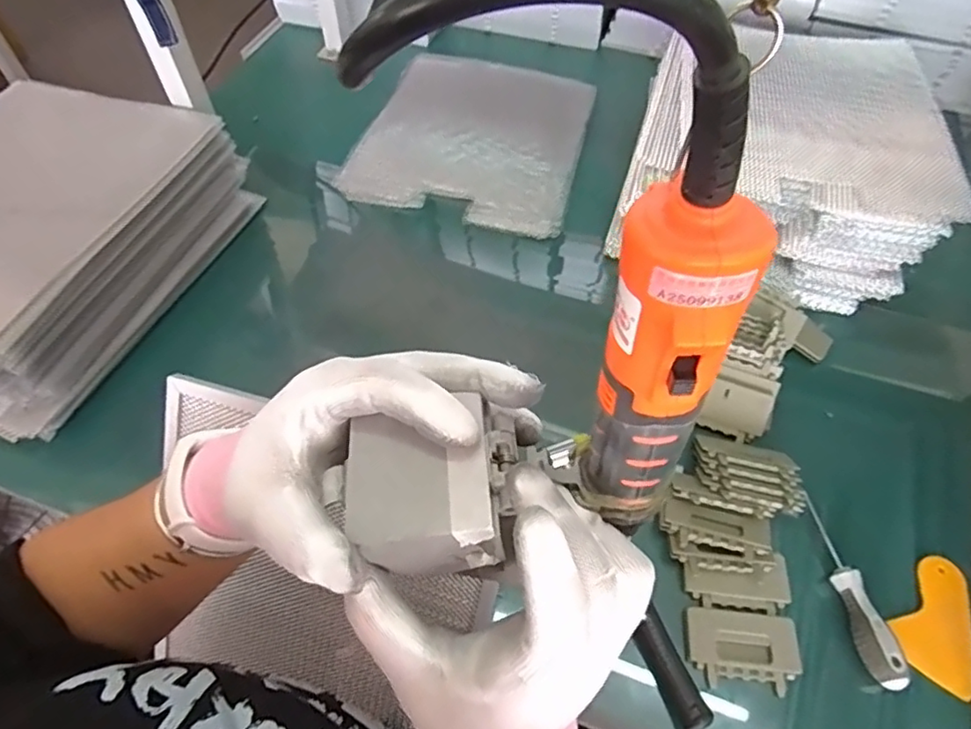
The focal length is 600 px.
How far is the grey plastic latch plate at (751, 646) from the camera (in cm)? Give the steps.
Opposite edges: (687, 644), (800, 659)
True size across the view ≈ 9.1 cm
Size in pixels = √((800 - 687)² + (659 - 644)²) = 114 px
Depth = focal length × true size / size in pixels = 600 × 9.1 / 114 = 47.9 cm
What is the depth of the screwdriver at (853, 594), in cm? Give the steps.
Opposite edges: (805, 493), (903, 690)
True size across the view ≈ 17.9 cm
Size in pixels = √((903 - 805)² + (690 - 493)²) = 220 px
Depth = focal length × true size / size in pixels = 600 × 17.9 / 220 = 48.8 cm
